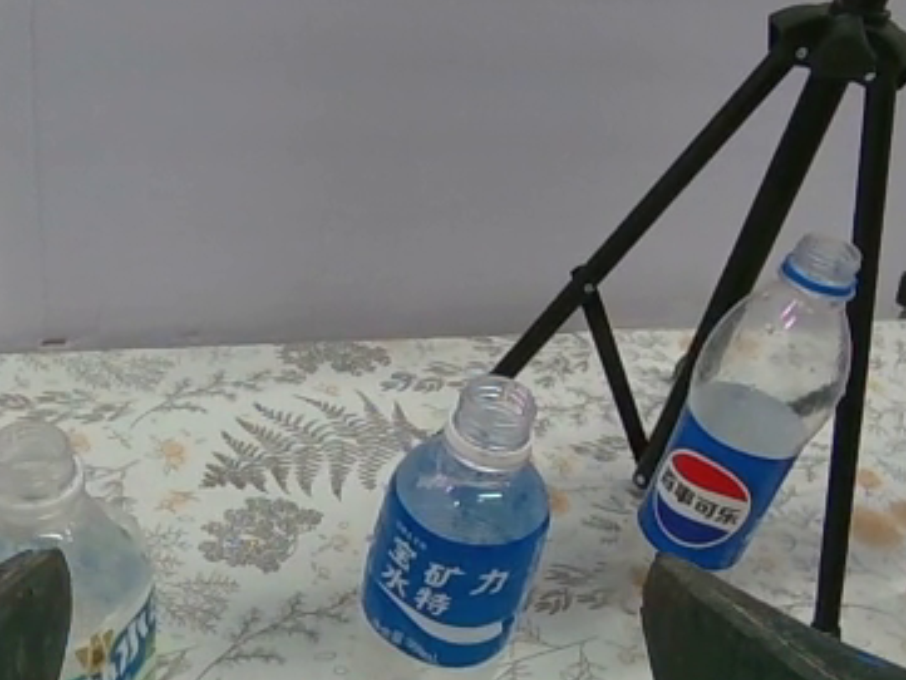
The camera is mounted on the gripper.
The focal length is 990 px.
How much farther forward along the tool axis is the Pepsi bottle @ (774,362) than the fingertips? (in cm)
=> About 22.3 cm.
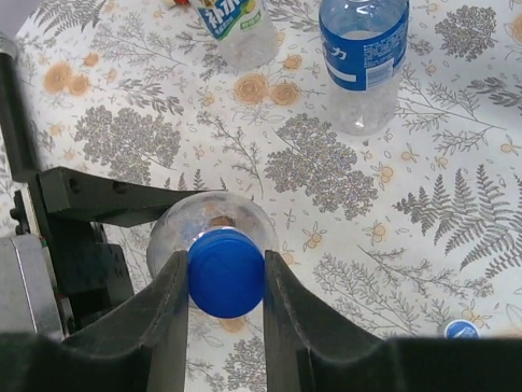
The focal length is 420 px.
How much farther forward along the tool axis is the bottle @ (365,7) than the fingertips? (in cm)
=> About 19.6 cm.
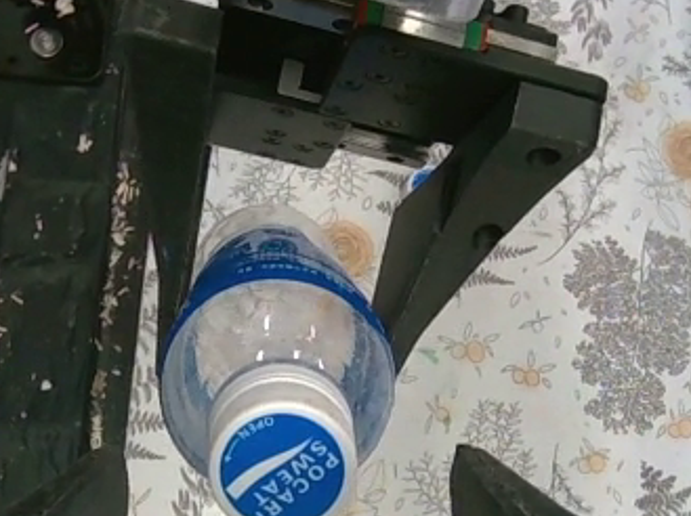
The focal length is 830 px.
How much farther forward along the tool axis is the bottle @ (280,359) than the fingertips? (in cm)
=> About 3.6 cm.
